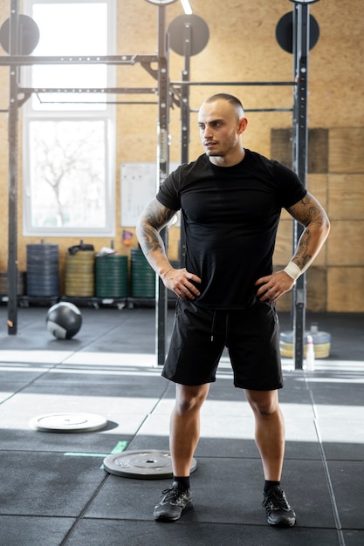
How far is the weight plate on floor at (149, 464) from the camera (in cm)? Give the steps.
Edge pixels: (102, 464), (197, 464)
Actual size: about 37.7 cm
Size in the image = 197 - 102 = 95 px
Focal length: about 770 px
Depth = focal length * actual size / size in the image = 770 * 37.7 / 95 = 305.6 cm
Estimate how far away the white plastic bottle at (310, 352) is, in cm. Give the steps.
Edge pixels: (310, 334), (309, 371)
Actual size: about 25.6 cm
Size in the image = sqrt((310 - 309)^2 + (371 - 334)^2) = 37 px
Depth = focal length * actual size / size in the image = 770 * 25.6 / 37 = 532.8 cm
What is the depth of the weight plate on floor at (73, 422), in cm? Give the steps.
Edge pixels: (30, 423), (107, 423)
Actual size: about 37.8 cm
Size in the image = 107 - 30 = 77 px
Depth = focal length * actual size / size in the image = 770 * 37.8 / 77 = 378.0 cm
